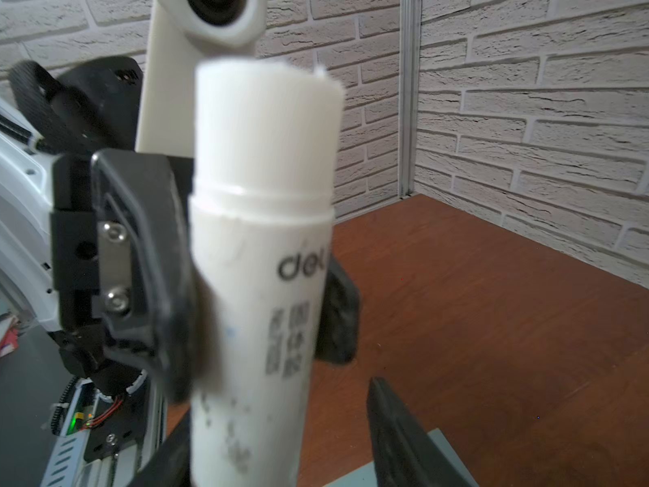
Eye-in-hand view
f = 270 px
checking depth order, pixel (611, 145) or pixel (327, 37) nearer the camera? Tell me briefly. Between pixel (611, 145) and pixel (327, 37), the lens is nearest to pixel (611, 145).
Checking: how far is pixel (611, 145) from pixel (577, 40)? Measure in inches. Roughly is fine. Tell me briefly. Pixel (611, 145) and pixel (577, 40) are 6 in apart.
Looking at this photo, would you say pixel (424, 383) is nearer to the camera than pixel (577, 40)? yes
